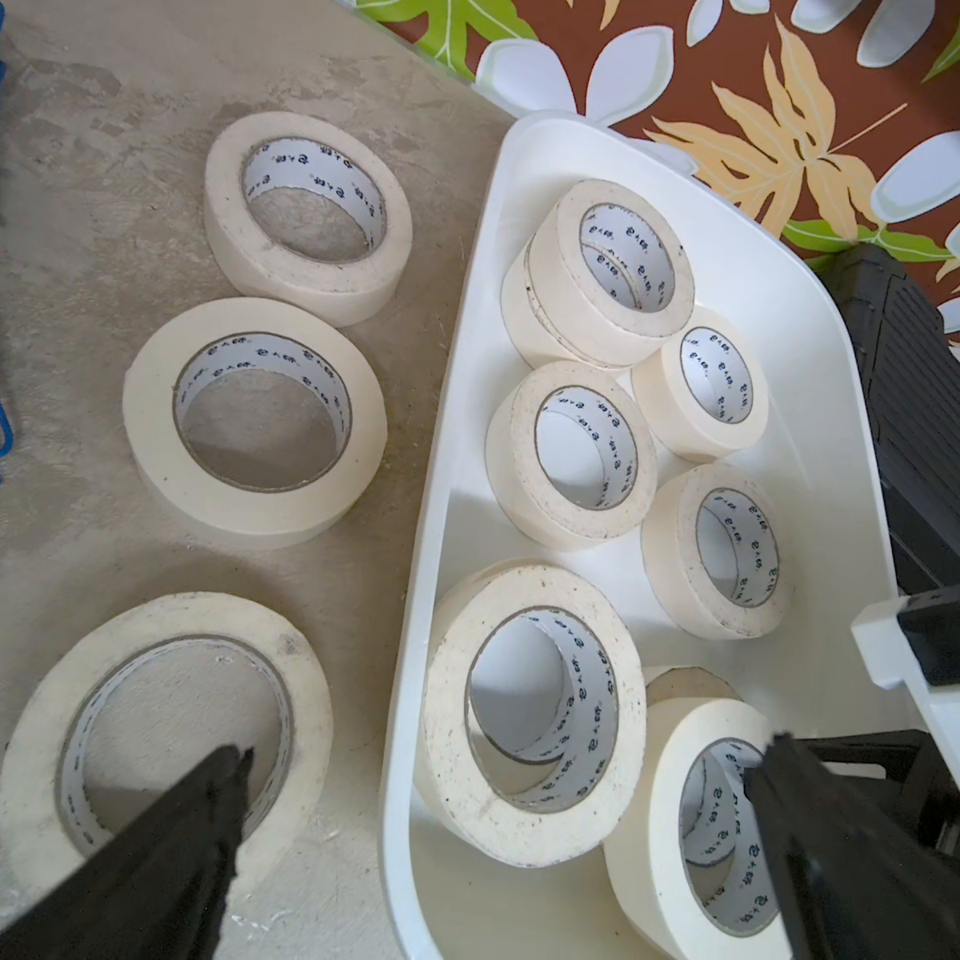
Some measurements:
1. State the lateral offset of the larger-looking roll seen at (544, 825) with respect to the gripper tips. Answer in mm. Roughly is fine.
right: 13
2. State the lateral offset of the art tape seen at (752, 568) with respect to the gripper tips. Answer in mm. Roughly is fine.
right: 183
3. Quick check: fingertips to the art tape seen at (752, 568), along the approach axis, how far? Answer in mm. Roughly is fine. Digits only.
274
4. vertical distance from gripper axis to the larger-looking roll seen at (544, 825) (tool frame)? Answer in mm. Roughly is fine.
down: 137
5. Moving forward 41 mm along where it's aimed, does the hand stay short of the larger-looking roll seen at (544, 825)?
yes
